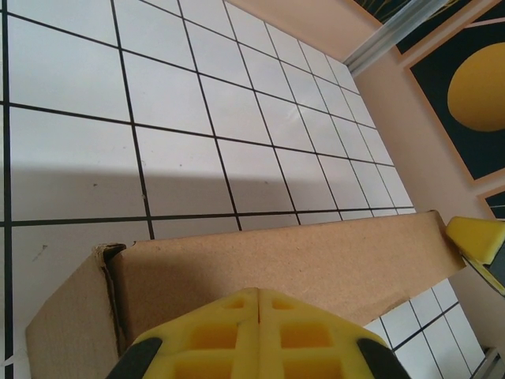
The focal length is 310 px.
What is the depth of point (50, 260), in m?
0.215
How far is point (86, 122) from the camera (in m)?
0.277
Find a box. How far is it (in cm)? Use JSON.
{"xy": [355, 268], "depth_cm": 15.9}
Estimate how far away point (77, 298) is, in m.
0.114
